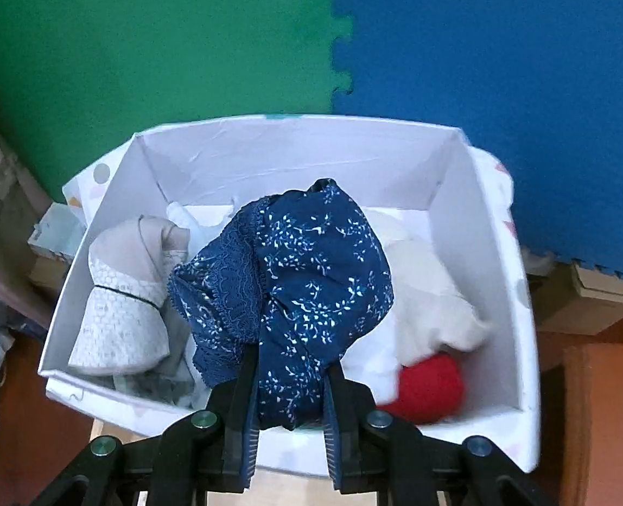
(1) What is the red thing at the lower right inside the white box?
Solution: It looks like a small bundle of red fabric.
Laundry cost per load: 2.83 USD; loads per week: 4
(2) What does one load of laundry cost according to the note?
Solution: One load of laundry costs 2.83 USD.
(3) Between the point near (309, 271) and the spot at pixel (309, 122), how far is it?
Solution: 0.236 metres
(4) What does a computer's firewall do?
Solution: Filters network traffic to block unwanted connections.
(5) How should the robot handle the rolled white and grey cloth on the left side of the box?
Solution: Grip it gently around the middle so it stays rolled.
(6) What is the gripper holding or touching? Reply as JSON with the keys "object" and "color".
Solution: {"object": "bunched cloth with a small floral pattern", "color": "navy blue and white"}
